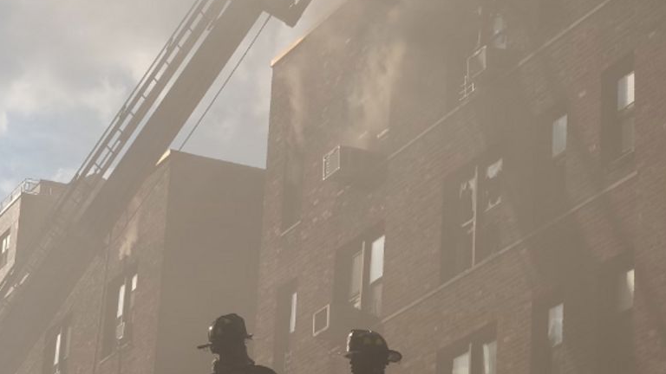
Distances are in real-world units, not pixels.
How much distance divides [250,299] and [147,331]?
2699mm

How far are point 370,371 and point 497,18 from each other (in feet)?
61.2

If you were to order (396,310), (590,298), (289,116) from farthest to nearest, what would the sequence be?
1. (289,116)
2. (396,310)
3. (590,298)

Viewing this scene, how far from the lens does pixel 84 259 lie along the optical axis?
3708 centimetres

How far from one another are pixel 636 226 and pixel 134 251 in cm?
2040

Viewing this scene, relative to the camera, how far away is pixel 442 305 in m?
31.7

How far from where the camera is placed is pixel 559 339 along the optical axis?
2840 centimetres

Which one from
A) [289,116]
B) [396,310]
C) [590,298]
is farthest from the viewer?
[289,116]

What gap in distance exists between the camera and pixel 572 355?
27.7 metres

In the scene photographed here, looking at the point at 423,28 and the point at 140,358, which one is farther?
the point at 140,358

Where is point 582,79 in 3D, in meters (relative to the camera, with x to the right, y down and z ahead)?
(3.78, -1.63, 29.21)

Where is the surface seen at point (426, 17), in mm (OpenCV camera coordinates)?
(1670, -3038, 34565)

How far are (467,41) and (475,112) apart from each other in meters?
1.72

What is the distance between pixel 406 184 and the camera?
3399cm

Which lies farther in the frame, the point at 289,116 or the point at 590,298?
the point at 289,116

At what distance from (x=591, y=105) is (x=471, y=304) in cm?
405

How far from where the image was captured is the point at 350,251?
35711 mm

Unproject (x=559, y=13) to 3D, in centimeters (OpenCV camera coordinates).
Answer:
(358, -274, 3041)

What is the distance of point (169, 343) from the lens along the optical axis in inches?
1676

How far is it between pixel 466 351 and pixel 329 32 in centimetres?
941

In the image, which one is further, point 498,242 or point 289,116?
point 289,116

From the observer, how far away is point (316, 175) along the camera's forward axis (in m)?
37.7

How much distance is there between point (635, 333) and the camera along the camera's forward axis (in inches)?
1031
